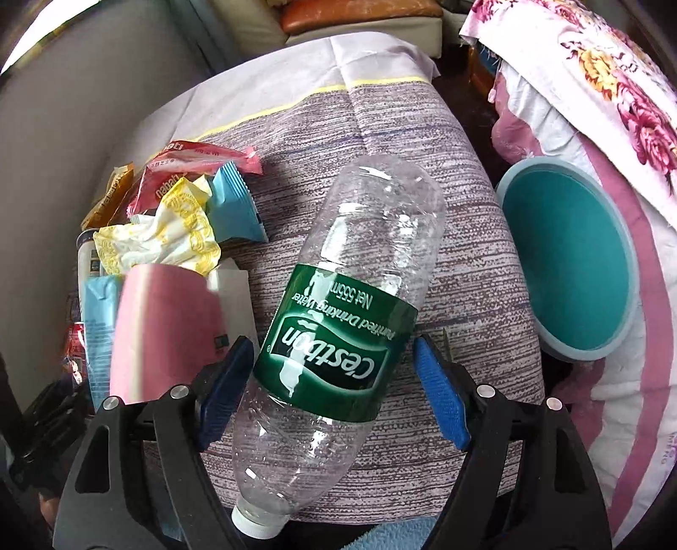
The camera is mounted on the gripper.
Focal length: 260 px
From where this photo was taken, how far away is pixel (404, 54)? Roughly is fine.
Approximately 24 cm.
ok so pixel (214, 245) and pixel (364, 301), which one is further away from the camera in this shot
That would be pixel (214, 245).
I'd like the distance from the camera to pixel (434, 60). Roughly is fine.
I'd say 82 cm.
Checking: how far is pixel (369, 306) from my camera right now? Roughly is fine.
The camera is 9 cm from pixel (369, 306).
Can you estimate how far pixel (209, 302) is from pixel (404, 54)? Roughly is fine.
Roughly 36 cm in a straight line.
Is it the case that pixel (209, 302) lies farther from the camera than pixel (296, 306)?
yep
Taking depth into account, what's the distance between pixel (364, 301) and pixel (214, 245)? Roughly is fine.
About 11 cm apart.
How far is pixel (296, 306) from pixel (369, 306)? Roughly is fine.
About 3 cm.
